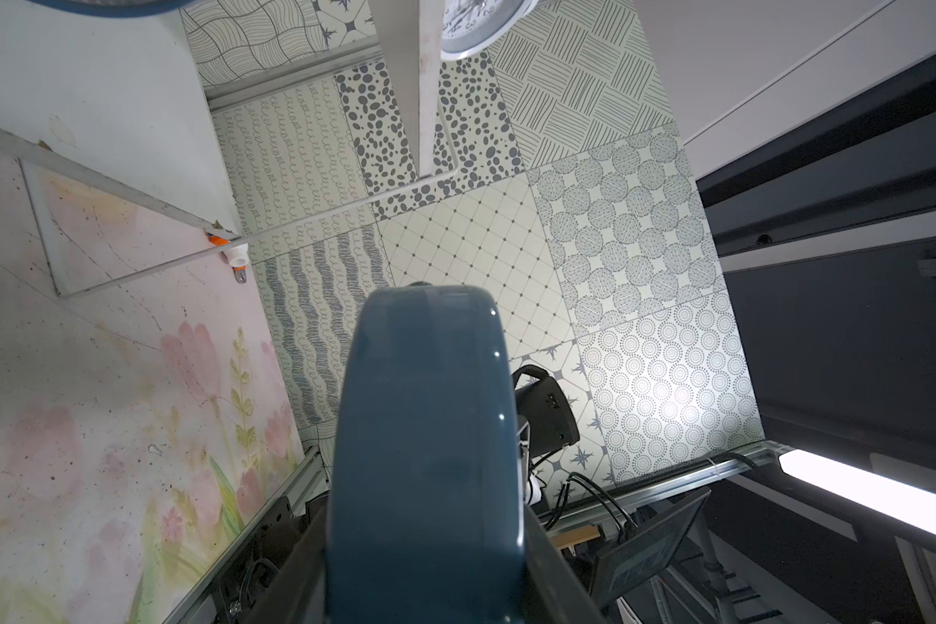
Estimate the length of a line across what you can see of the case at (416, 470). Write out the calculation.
True span ~ 3.7 cm
Edge pixels: (333, 470), (519, 470)
Apparent span = 519 - 333 = 186 px
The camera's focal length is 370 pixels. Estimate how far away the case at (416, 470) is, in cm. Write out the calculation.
Distance from the camera = focal length * true span / apparent span = 370 * 3.7 / 186 = 7.4 cm
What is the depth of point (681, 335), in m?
0.792
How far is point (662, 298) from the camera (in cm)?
79.0
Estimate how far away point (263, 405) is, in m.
0.616
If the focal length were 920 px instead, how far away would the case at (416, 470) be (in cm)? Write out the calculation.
Distance from the camera = focal length * true span / apparent span = 920 * 3.7 / 186 = 18.3 cm
